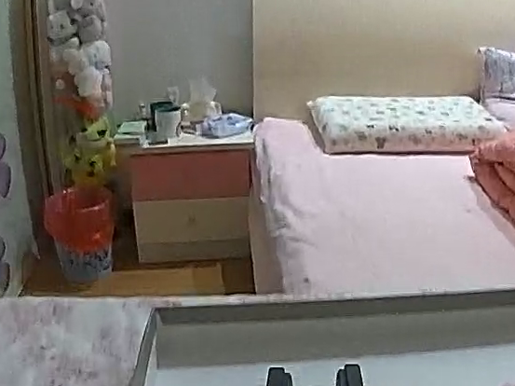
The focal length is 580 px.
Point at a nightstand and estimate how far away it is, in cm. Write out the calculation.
Position in the image: (188, 187)
Endpoints: (184, 134), (192, 260)
Size in the image = sqrt((192 - 184)^2 + (260 - 134)^2) = 126 px
Real size: about 46.9 cm
Distance from the camera = focal length * real size / size in the image = 580 * 46.9 / 126 = 215.9 cm
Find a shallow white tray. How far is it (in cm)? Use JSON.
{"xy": [432, 356], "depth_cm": 39.3}
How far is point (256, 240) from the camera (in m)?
1.766
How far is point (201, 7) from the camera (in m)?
2.097
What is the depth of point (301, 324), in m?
0.399
